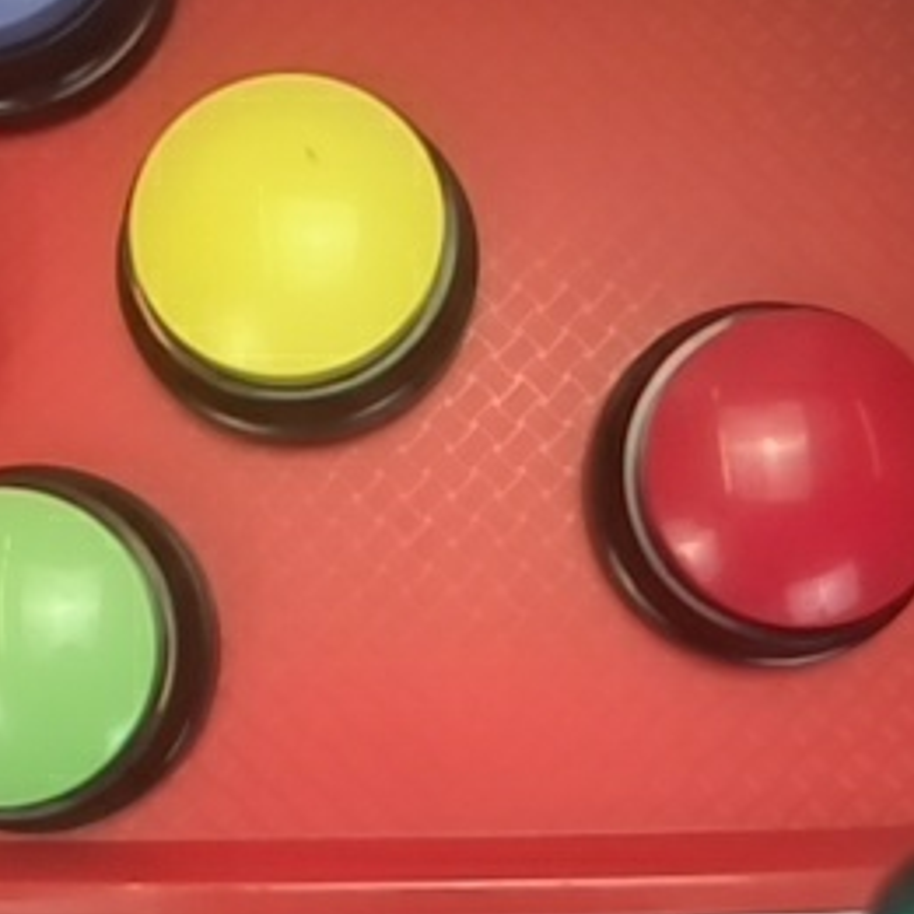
Prompt: Would rotating the camera to the left push the tray at (866, 106) further from the centre of view?
Response: yes

Prompt: The yellow button at (292, 218) would fall on which page of a book spread, right or left, if the image is printed as-is?
Response: left

